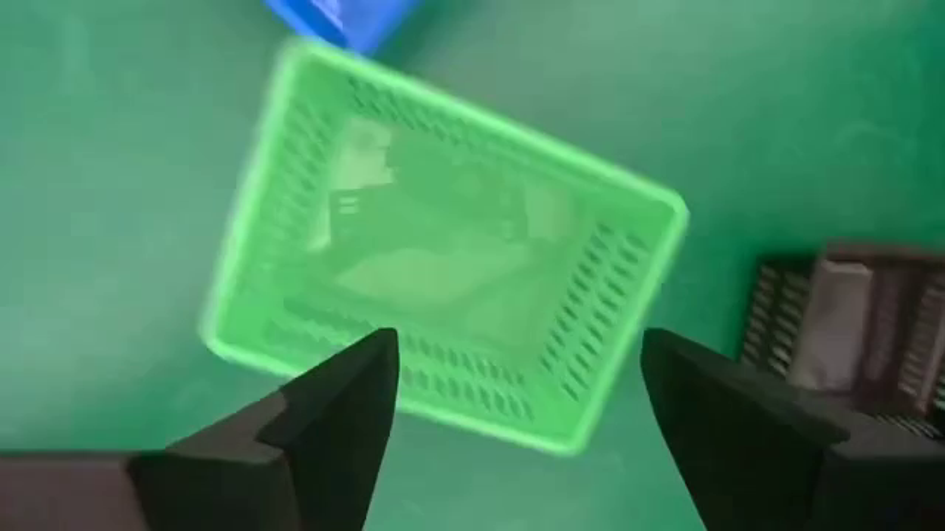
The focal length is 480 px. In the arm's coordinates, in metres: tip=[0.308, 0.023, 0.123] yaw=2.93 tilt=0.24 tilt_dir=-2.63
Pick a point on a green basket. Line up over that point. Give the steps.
Green basket: at (434, 226)
Going straight down, the gripper lands at: (452, 260)
Offset right in the image: about -0.008 m
Offset up in the image: about 0.017 m
Image right, in the arm's axes = (cos(yaw), sin(yaw)) = (cos(2.93), sin(2.93)) = (-0.978, 0.210)
Image up, in the arm's axes = (-sin(yaw), cos(yaw)) = (-0.210, -0.978)
Move = offset right * image right + offset up * image up = -0.008 * (-0.978, 0.210) + 0.017 * (-0.210, -0.978) = (0.004, -0.018) m
New position = tip + move = (0.308, 0.023) + (0.004, -0.018) = (0.312, 0.005) m
Length of the move = sqrt(0.004^2 + (-0.018)^2) = 0.018 m
Lined up before the move (within 0.02 m)? 0.018 < 0.02, so yes
